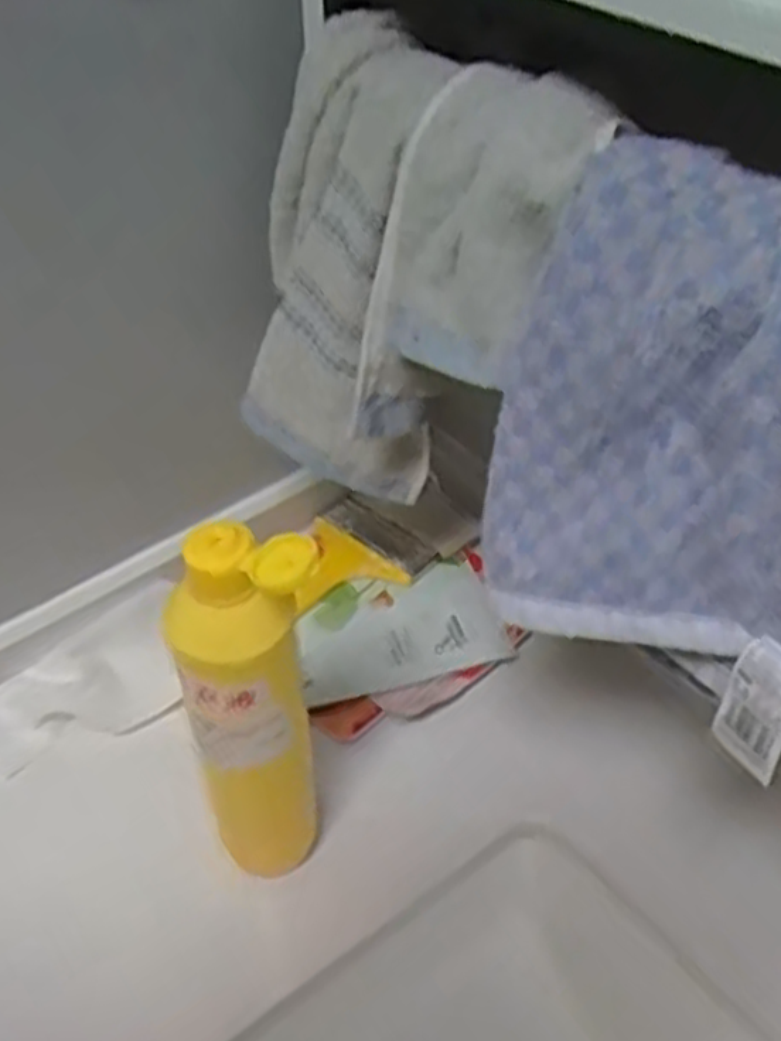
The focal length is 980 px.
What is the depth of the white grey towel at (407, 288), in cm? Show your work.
Endpoints: (493, 63), (311, 470)
Physical span: about 21.2 cm
Span in the image = sqrt((493 - 311)^2 + (470 - 63)^2) = 446 px
Depth = focal length * physical span / span in the image = 980 * 21.2 / 446 = 46.6 cm
